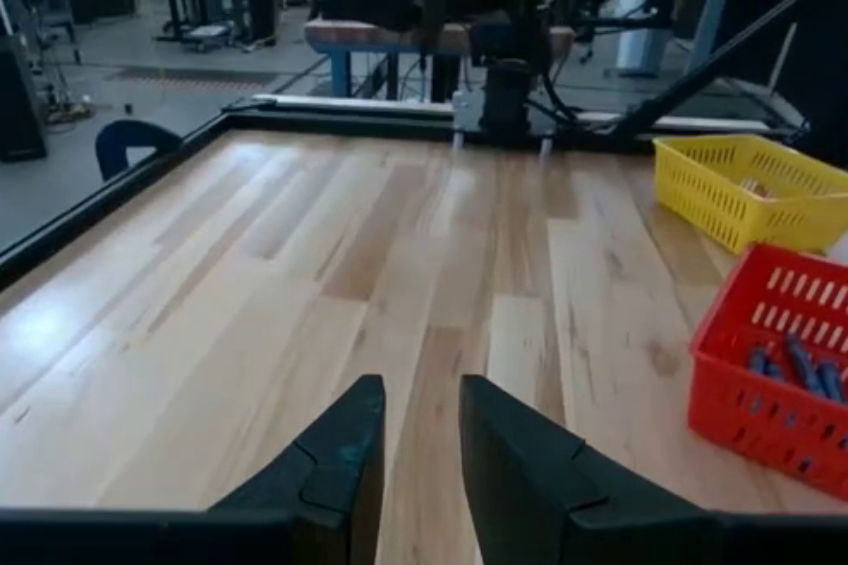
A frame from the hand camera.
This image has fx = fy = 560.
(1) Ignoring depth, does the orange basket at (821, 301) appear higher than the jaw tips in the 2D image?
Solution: yes
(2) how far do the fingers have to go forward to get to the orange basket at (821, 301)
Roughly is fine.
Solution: approximately 233 mm
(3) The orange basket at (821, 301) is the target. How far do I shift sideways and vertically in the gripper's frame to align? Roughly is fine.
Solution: 271 mm to the right, 60 mm down
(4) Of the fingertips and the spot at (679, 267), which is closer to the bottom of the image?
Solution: the fingertips
